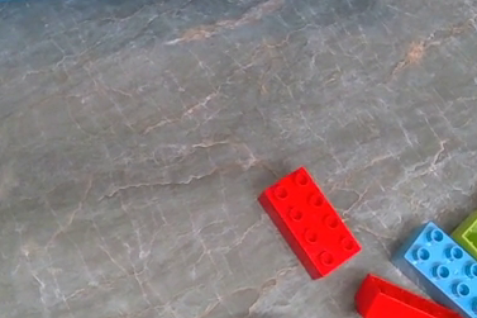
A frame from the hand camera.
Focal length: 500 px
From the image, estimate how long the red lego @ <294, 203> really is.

~0.062 m

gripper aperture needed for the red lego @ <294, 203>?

~0.035 m

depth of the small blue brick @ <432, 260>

~0.310 m

